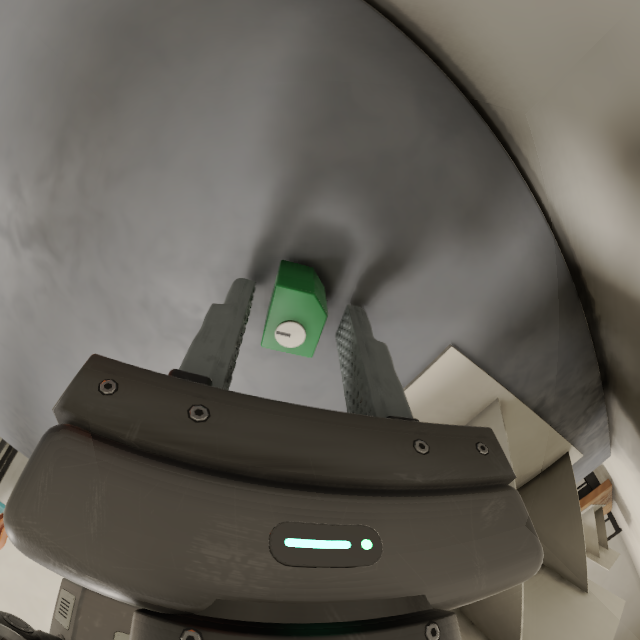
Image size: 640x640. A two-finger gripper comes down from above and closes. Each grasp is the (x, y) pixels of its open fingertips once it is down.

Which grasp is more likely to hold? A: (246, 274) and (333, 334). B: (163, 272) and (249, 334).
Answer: A

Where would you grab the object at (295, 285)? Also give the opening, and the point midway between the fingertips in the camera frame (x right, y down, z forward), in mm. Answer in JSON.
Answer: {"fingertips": [[250, 288], [341, 310]], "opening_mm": 49, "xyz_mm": [-12, -10, 156]}

